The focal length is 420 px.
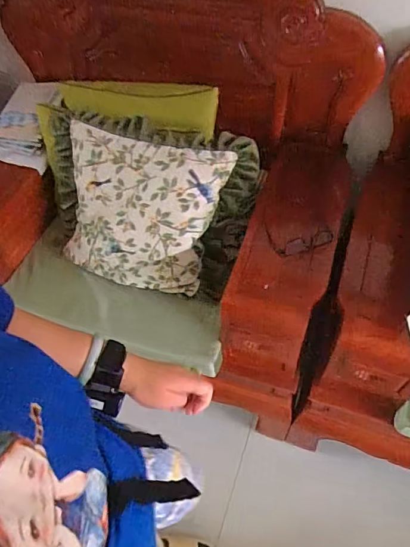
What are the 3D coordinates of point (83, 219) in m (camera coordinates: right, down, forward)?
(-0.319, -0.142, 1.119)

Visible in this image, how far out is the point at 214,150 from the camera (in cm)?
102.2

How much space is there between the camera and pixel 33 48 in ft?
4.035

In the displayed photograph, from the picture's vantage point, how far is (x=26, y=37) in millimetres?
1211

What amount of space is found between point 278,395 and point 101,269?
576 millimetres

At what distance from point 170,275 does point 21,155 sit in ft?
1.841

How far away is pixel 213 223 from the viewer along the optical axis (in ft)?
3.572

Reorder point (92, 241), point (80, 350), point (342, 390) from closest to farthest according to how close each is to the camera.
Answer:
point (80, 350), point (342, 390), point (92, 241)

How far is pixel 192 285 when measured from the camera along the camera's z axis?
1.108m

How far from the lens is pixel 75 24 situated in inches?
44.74

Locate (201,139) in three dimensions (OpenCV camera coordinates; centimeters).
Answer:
(-1.0, -34.2, 108.3)

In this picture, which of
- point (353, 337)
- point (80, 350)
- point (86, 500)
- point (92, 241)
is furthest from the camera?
point (92, 241)

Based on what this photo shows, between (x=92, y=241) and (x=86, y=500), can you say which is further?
(x=92, y=241)

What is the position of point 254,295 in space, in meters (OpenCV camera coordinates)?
(0.112, 0.050, 0.954)

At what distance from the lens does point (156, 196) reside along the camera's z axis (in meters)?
1.017

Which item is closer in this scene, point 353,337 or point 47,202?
point 353,337

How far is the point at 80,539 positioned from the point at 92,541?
0.050 feet

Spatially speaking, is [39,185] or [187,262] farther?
[39,185]

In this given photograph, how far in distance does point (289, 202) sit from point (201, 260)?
10.59 inches

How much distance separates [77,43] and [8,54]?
0.810 ft

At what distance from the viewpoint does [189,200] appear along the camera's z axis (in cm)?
101.0

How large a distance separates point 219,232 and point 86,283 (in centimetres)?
41.3

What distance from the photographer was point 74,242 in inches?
45.35
